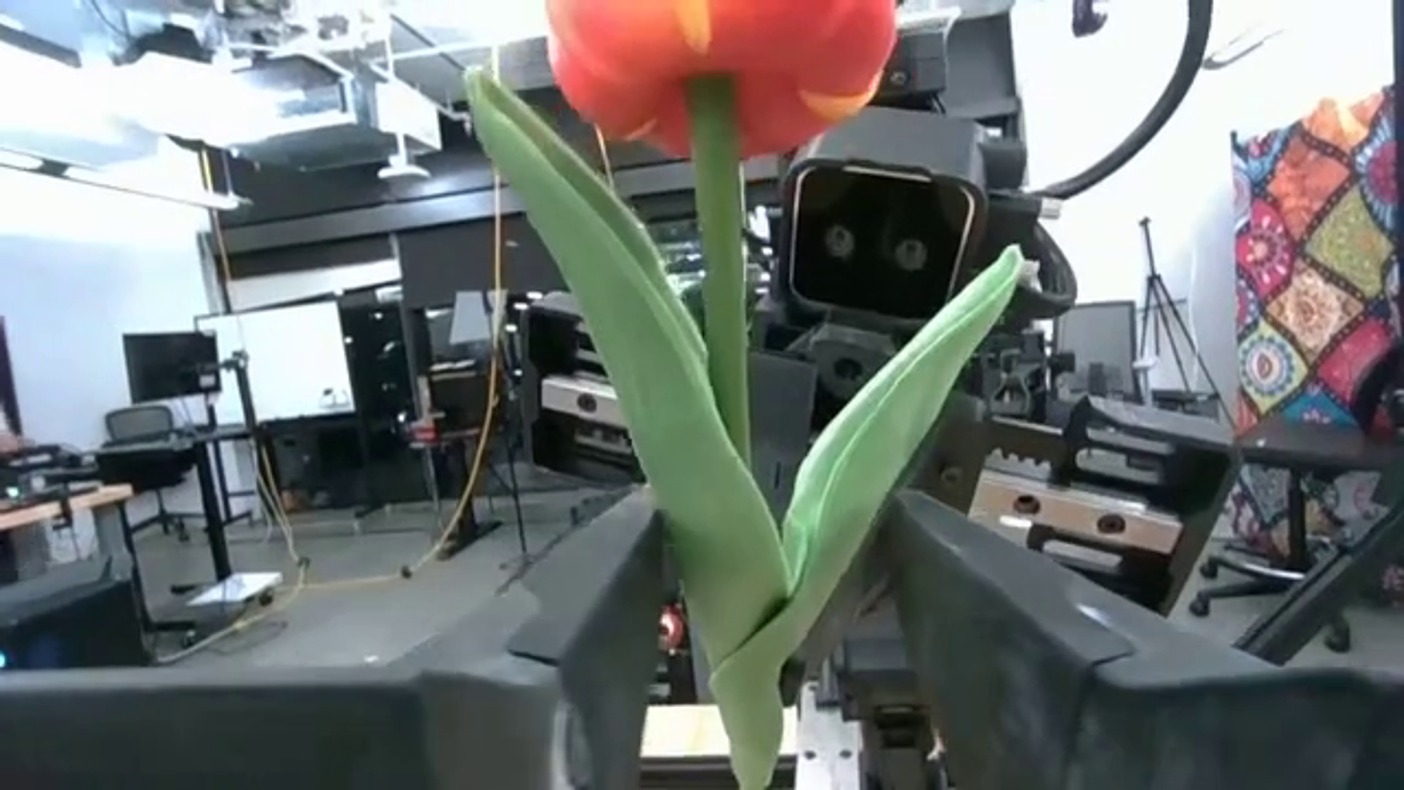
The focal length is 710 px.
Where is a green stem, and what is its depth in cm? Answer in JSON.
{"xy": [709, 88], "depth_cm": 8.5}
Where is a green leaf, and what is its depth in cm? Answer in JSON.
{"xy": [725, 534], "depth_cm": 9.9}
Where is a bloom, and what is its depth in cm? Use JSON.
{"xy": [801, 51], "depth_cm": 8.1}
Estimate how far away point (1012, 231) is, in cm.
18.3
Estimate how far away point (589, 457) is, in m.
0.219
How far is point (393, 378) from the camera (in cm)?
476.8
